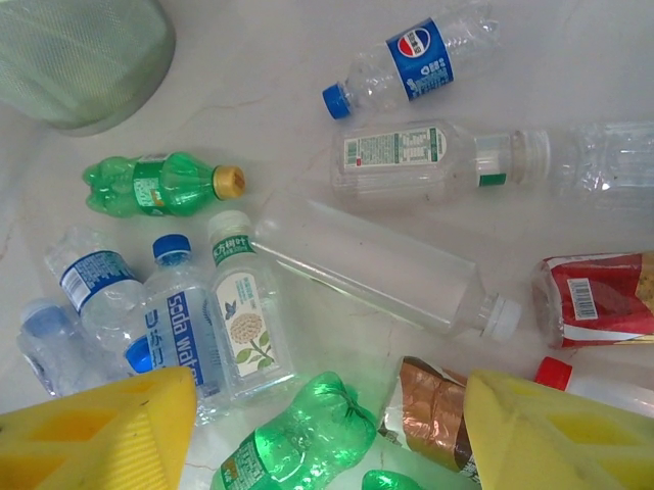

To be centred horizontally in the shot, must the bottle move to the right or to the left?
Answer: right
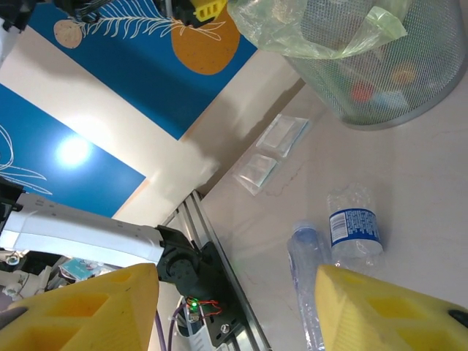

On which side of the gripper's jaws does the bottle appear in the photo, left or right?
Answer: right
